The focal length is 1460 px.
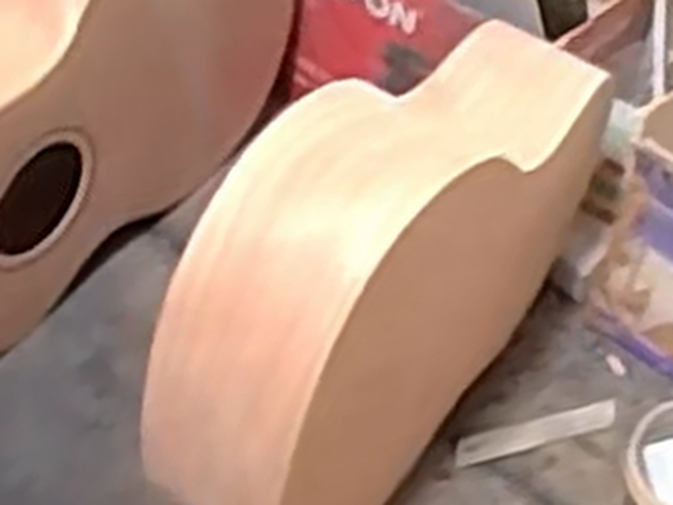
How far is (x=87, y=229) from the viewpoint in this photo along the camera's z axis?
0.805m

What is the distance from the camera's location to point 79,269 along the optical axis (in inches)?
32.18

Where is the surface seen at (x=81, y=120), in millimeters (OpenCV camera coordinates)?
(-129, -67, 740)

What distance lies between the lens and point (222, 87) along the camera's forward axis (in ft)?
2.666

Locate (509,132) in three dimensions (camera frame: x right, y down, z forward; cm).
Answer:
(7.6, -5.3, 65.9)

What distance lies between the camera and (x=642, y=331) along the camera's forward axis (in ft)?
2.677

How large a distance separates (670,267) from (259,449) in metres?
0.285

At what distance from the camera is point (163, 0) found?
2.366 feet

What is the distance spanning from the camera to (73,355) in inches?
32.29

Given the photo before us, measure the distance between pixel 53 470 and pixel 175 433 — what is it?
167mm

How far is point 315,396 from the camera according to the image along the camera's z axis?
0.608 m

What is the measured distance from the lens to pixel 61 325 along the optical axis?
2.717ft

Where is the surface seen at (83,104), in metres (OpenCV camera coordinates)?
(-0.126, -0.073, 0.731)

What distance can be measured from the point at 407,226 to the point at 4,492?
0.310m

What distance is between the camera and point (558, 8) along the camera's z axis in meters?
0.800

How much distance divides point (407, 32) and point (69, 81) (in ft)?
0.719
